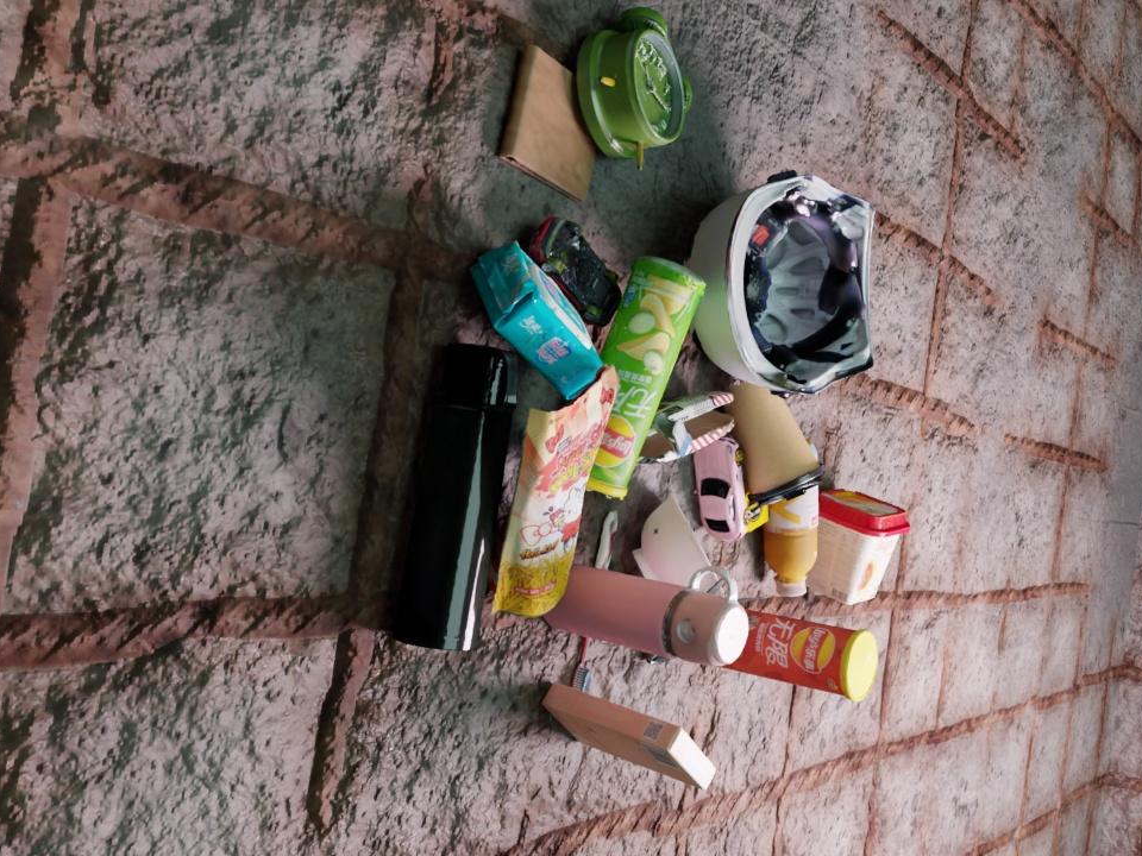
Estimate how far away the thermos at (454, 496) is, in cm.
87.6
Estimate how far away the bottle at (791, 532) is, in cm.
130.8
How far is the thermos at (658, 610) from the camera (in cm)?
99.0
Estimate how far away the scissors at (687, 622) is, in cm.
110.4
